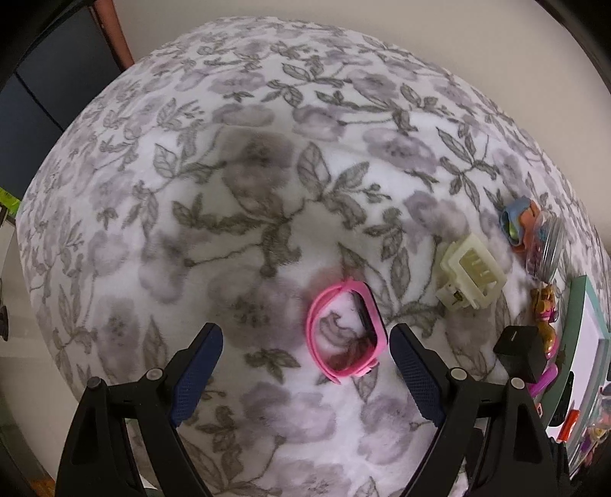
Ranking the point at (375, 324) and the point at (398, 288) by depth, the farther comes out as the point at (398, 288).
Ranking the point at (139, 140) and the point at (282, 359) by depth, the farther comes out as the point at (139, 140).
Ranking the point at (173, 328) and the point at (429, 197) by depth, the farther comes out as the point at (429, 197).
